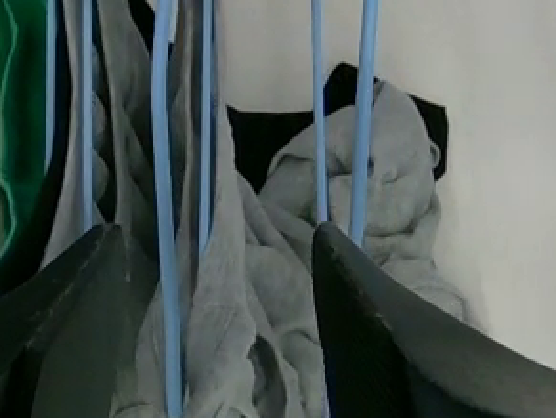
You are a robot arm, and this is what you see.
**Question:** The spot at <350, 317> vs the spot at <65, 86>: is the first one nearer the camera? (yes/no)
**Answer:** Yes.

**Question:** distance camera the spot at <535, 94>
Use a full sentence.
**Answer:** The estimated depth of the spot at <535, 94> from the camera is 61.1 cm.

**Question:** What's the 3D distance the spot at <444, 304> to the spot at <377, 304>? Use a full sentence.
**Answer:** A string stretched from the spot at <444, 304> to the spot at <377, 304> would measure 40.3 cm.

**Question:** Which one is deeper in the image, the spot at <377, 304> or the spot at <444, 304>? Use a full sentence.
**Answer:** Between the spot at <444, 304> and the spot at <377, 304>, the greater distance from the camera belongs to the spot at <444, 304>.

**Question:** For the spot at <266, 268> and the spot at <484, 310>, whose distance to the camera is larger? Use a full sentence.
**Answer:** Between the spot at <484, 310> and the spot at <266, 268>, the one that lies farther from the camera is the spot at <484, 310>.

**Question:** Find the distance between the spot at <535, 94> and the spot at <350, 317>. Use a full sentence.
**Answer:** The distance separating the spot at <535, 94> and the spot at <350, 317> is roughly 54.9 cm.

